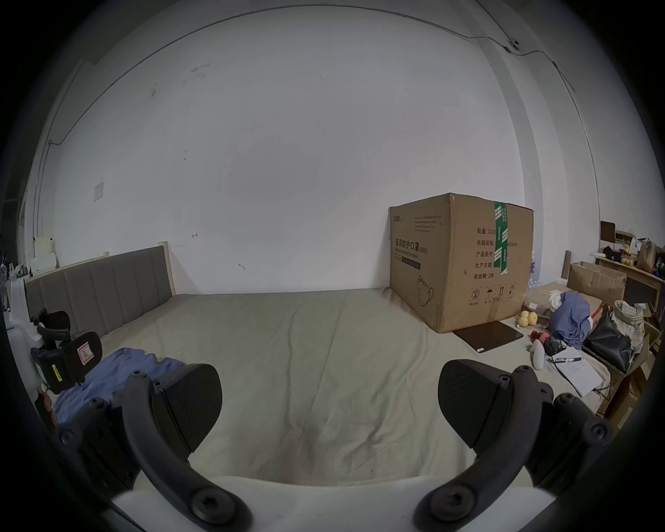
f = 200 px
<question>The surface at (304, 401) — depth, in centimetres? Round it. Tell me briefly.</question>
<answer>Close to 37 cm.</answer>
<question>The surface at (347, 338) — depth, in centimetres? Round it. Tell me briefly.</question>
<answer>Close to 64 cm.</answer>
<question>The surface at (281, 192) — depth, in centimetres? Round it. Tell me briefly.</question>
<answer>Close to 106 cm.</answer>
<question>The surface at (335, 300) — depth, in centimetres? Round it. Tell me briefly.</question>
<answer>Close to 101 cm.</answer>
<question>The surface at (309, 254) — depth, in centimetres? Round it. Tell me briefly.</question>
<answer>Close to 114 cm.</answer>
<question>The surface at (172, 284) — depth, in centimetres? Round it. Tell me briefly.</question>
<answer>Close to 109 cm.</answer>
